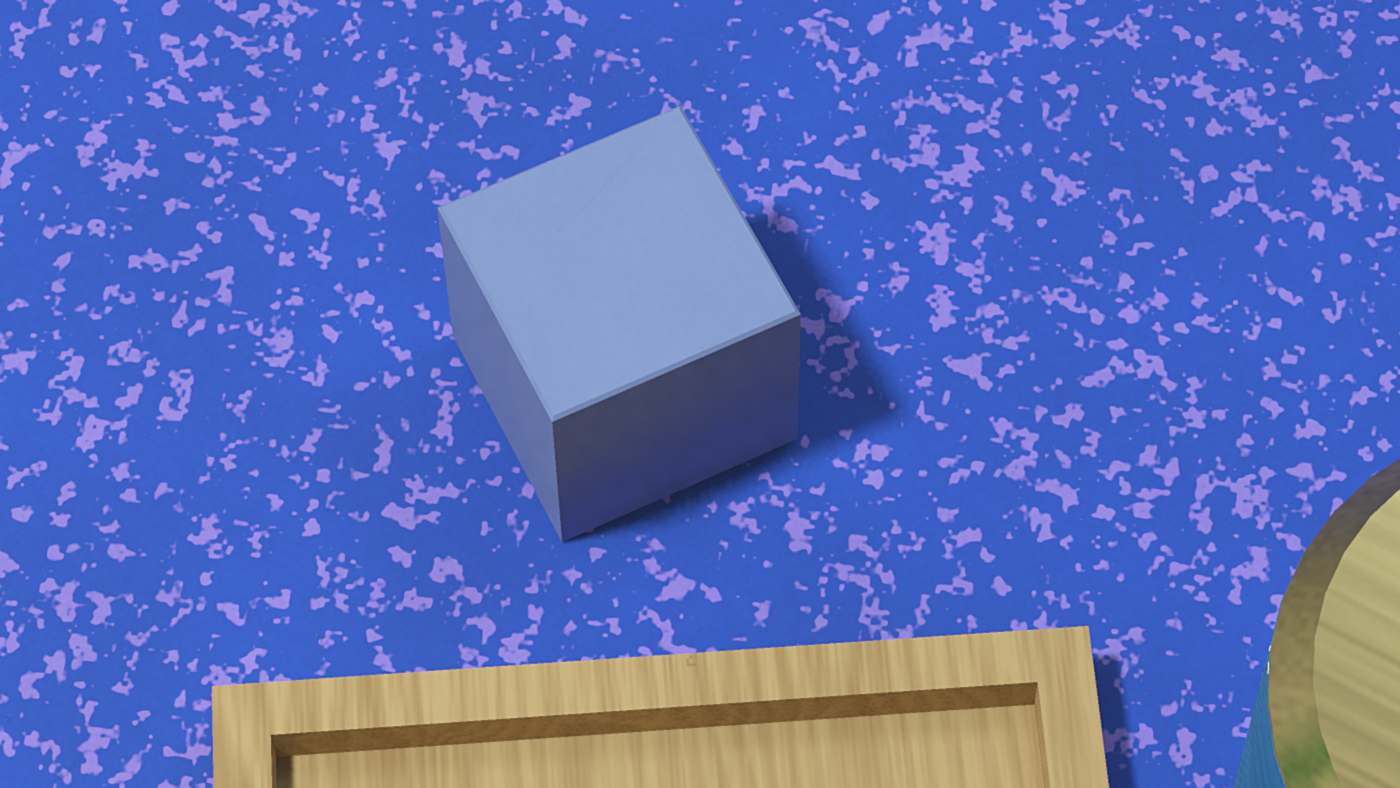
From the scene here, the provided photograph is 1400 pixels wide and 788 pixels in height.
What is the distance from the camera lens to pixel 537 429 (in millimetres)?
553

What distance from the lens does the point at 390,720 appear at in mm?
549

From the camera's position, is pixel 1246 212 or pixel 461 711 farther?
pixel 1246 212

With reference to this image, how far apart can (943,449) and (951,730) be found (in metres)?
0.043

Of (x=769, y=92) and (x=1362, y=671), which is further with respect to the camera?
(x=769, y=92)

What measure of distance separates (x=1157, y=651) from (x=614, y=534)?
0.241 feet

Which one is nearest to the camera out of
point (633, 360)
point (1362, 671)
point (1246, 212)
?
point (1362, 671)

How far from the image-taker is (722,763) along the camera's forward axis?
0.553 m

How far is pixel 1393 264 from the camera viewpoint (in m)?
0.591

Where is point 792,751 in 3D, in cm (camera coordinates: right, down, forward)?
(1.2, 4.6, 55.4)

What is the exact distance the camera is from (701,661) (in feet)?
1.811

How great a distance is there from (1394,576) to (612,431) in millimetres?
144

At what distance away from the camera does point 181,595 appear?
1.865ft

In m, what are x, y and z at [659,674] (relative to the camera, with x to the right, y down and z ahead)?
(-0.005, 0.036, 0.551)

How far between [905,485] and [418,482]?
65 millimetres

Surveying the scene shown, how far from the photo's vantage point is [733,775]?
0.552m

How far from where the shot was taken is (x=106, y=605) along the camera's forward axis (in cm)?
56.8

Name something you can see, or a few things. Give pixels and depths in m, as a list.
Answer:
- cube (622,322): 0.547 m
